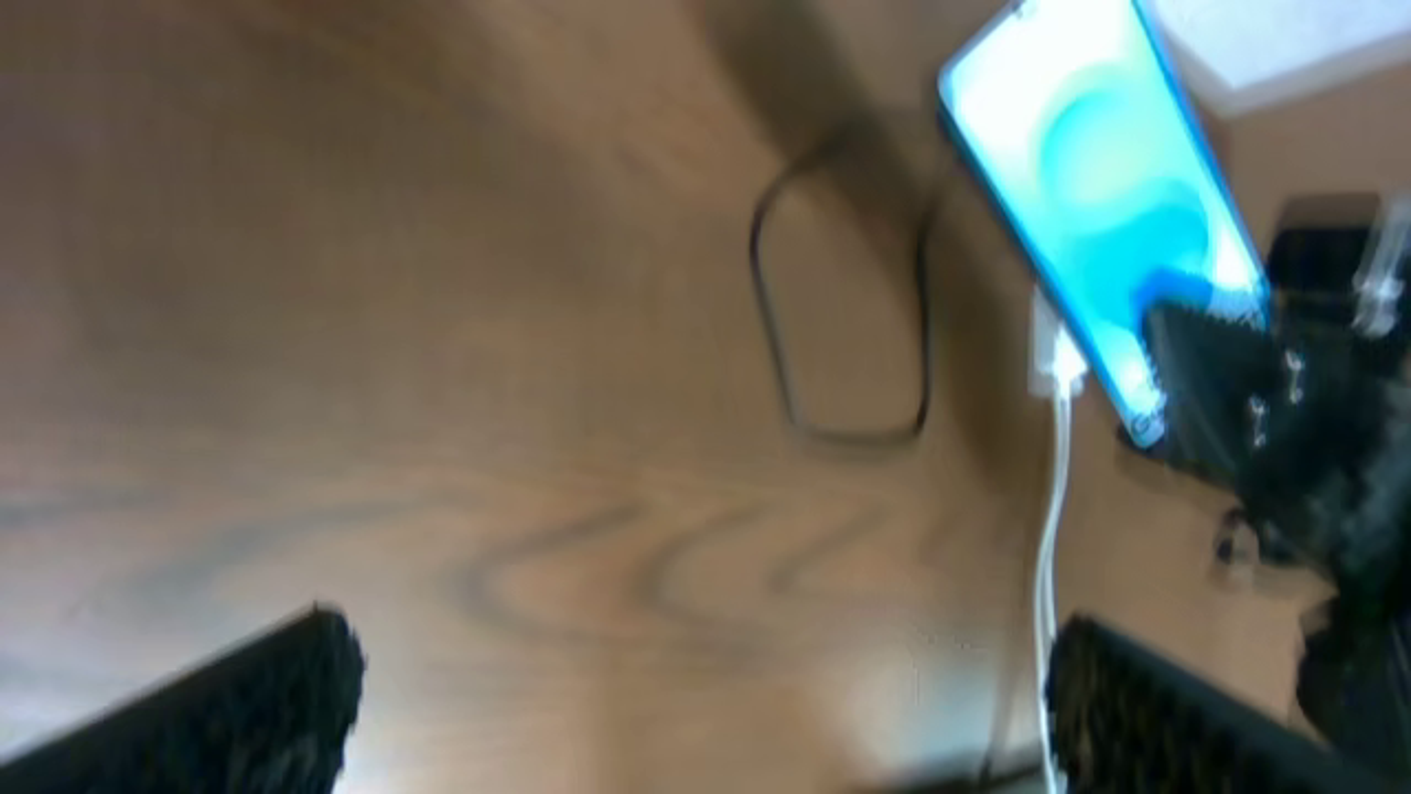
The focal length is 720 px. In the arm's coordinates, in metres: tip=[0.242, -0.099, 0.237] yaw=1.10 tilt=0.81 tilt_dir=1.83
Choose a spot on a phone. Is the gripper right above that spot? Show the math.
Phone: pixel (1070, 117)
Spot straight below the gripper: (329, 499)
Gap right in the image: about 0.199 m
Gap up in the image: about 0.145 m
Image right, in the arm's axes = (cos(yaw), sin(yaw)) = (cos(1.10), sin(1.10)) = (0.454, 0.891)
Image up, in the arm's axes = (-sin(yaw), cos(yaw)) = (-0.891, 0.454)
Move = gap right * image right + gap up * image up = 0.199 * (0.454, 0.891) + 0.145 * (-0.891, 0.454) = (-0.039, 0.243) m
Goal = tip + move = (0.242, -0.099) + (-0.039, 0.243) = (0.203, 0.144) m
Length of the move = sqrt((-0.039)^2 + 0.243^2) = 0.246 m
Lined up (within 0.02 m)? 0.246 >= 0.02, so no
